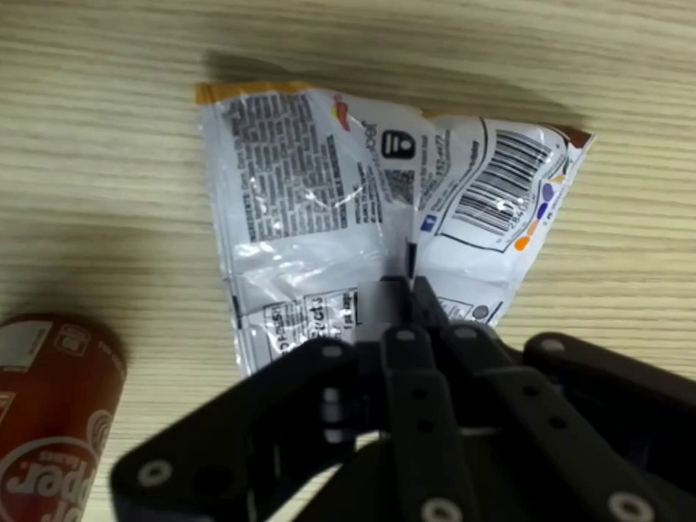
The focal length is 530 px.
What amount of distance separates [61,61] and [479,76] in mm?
130

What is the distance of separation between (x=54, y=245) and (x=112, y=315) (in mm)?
37

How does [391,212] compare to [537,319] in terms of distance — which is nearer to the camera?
[391,212]

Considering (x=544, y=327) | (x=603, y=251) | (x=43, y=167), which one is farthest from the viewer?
(x=544, y=327)

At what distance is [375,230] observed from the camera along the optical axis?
16.2cm

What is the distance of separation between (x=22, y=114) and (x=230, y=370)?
13.0cm

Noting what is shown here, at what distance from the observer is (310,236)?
0.162 metres

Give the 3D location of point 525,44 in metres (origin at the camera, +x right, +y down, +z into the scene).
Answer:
(0.055, -0.068, 0.169)

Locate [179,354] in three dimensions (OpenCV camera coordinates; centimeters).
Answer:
(-7.3, 4.0, 22.5)

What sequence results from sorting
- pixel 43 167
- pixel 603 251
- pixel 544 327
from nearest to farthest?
pixel 43 167 < pixel 603 251 < pixel 544 327

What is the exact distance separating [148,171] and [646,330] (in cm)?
22.3

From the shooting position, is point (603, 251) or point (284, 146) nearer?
point (284, 146)

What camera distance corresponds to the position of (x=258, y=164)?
0.508ft

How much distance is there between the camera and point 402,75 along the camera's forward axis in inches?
6.67

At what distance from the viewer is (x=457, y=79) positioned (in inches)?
6.79

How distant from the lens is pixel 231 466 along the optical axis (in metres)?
0.086

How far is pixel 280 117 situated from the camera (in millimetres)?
152

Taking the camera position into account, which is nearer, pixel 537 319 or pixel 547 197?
pixel 547 197

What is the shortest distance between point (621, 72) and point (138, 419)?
0.792 feet

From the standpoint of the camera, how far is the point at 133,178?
17.8cm

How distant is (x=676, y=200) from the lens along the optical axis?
210 mm

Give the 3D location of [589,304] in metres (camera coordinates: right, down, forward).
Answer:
(0.103, 0.019, 0.235)

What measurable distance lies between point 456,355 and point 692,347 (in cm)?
19.4
